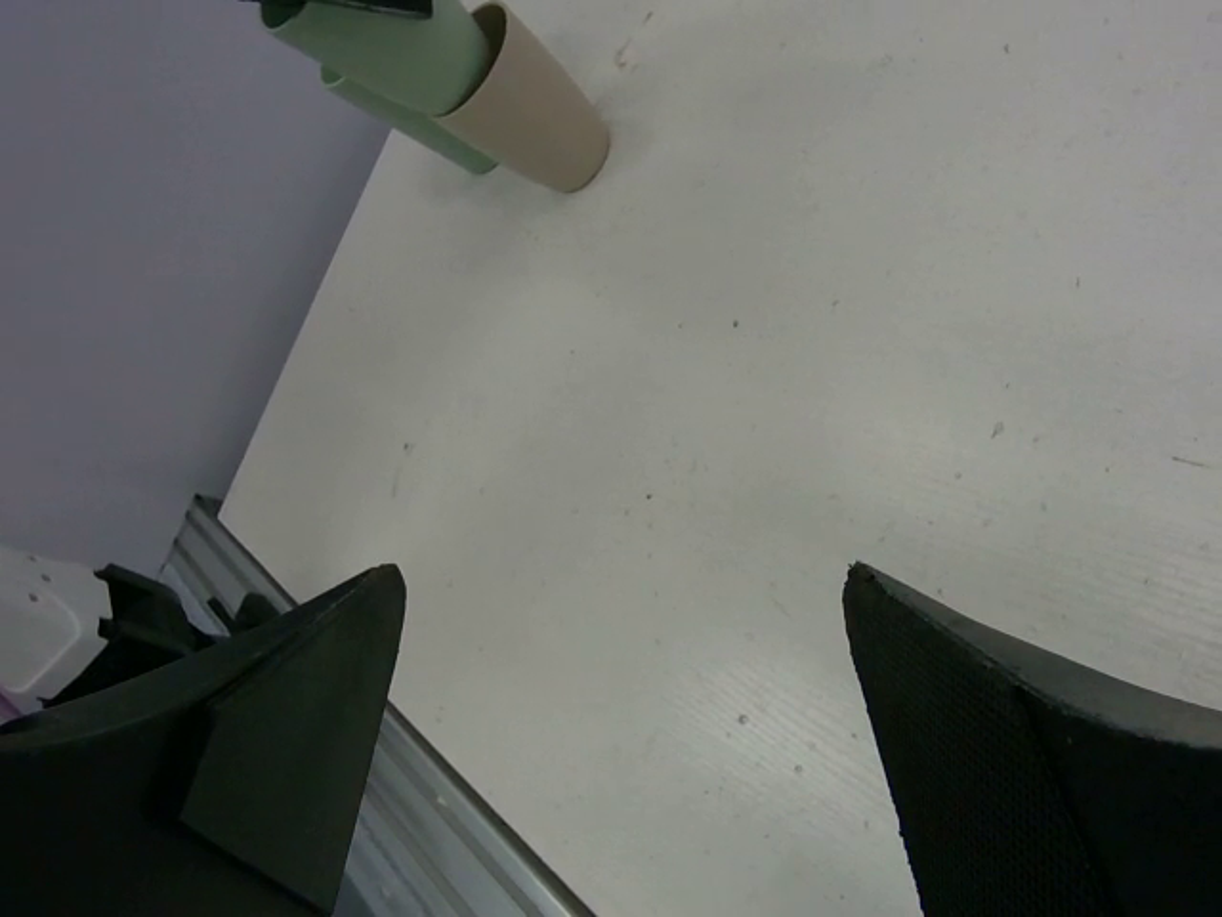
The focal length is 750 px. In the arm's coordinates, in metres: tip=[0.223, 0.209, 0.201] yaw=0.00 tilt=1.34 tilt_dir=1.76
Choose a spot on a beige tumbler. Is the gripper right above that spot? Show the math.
Beige tumbler: at (527, 115)
Spot straight below the gripper: (931, 668)
Gap right in the picture ≈ -0.162 m
Gap up in the picture ≈ 0.330 m
Picture right, in the arm's axes = (cos(yaw), sin(yaw)) = (cos(0.00), sin(0.00)) = (1.000, 0.000)
Picture up, in the arm's axes = (-sin(yaw), cos(yaw)) = (0.000, 1.000)
Move = gap right × picture right + gap up × picture up = -0.162 × (1.000, 0.000) + 0.330 × (0.000, 1.000) = (-0.162, 0.330) m
Target = tip + move = (0.223, 0.209) + (-0.162, 0.330) = (0.061, 0.539) m
Distance to move = √((-0.162)² + 0.330²) = 0.368 m
Lined up (within 0.02 m)? 0.368 ≥ 0.02, so no
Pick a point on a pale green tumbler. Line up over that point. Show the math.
Pale green tumbler: at (422, 65)
Spot straight below the gripper: (931, 668)
Gap right in the picture ≈ -0.173 m
Gap up in the picture ≈ 0.315 m
Picture right, in the arm's axes = (cos(yaw), sin(yaw)) = (cos(0.00), sin(0.00)) = (1.000, 0.000)
Picture up, in the arm's axes = (-sin(yaw), cos(yaw)) = (0.000, 1.000)
Move = gap right × picture right + gap up × picture up = -0.173 × (1.000, 0.000) + 0.315 × (0.000, 1.000) = (-0.173, 0.315) m
Target = tip + move = (0.223, 0.209) + (-0.173, 0.315) = (0.050, 0.524) m
Distance to move = √((-0.173)² + 0.315²) = 0.359 m
Lined up before moving (within 0.02 m)? 0.359 ≥ 0.02, so no
